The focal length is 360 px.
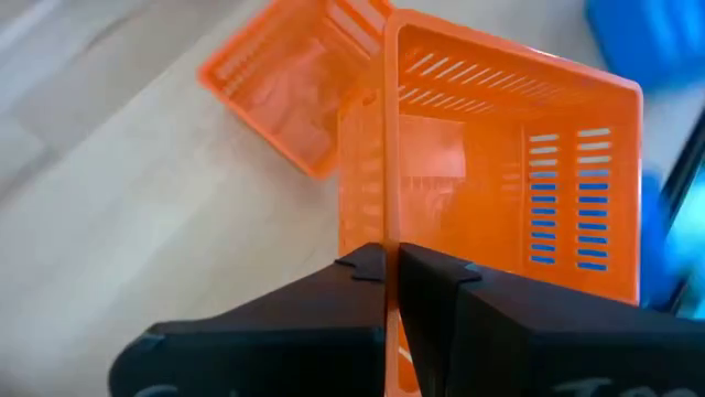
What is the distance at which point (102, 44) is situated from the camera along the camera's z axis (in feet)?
0.889

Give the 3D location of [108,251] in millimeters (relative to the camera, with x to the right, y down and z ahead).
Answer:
(-181, 37, 258)

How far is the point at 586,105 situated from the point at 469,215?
0.083m

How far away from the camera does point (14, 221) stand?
24.4 cm

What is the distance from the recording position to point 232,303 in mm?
280

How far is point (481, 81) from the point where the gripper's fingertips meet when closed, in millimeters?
97

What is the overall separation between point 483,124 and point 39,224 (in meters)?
0.304

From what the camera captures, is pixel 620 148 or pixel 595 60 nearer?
pixel 620 148

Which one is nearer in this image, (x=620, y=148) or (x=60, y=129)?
(x=620, y=148)

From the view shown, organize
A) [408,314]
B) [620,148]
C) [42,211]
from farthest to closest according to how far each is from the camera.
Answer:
[42,211] → [620,148] → [408,314]

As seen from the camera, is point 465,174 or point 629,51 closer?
point 465,174

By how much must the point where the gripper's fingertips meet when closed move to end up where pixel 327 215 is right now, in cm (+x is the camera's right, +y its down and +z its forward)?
(-3.4, -0.7, 20.0)

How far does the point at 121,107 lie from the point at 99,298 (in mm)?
142

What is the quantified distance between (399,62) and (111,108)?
24.2 cm

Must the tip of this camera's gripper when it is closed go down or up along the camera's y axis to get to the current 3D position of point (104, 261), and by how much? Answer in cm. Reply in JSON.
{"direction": "down", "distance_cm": 2.5}

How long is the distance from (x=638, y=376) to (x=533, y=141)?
19.5 cm

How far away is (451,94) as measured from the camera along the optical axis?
0.546 feet

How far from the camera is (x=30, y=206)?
0.811ft

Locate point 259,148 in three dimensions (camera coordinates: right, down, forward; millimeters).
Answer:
(-80, -45, 298)

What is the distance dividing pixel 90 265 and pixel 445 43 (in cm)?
27.6

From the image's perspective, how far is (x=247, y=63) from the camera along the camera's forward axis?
11.29 inches

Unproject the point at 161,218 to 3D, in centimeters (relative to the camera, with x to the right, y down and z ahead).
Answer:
(-14.8, 1.3, 27.1)

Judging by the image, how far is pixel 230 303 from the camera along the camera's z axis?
279mm

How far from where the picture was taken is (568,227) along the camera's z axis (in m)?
0.195

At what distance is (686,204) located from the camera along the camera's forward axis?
44.6cm

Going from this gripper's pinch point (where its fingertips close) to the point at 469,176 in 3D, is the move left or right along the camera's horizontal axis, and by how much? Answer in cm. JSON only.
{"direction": "right", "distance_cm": 5.3}

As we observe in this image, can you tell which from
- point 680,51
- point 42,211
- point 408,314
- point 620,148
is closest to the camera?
point 408,314
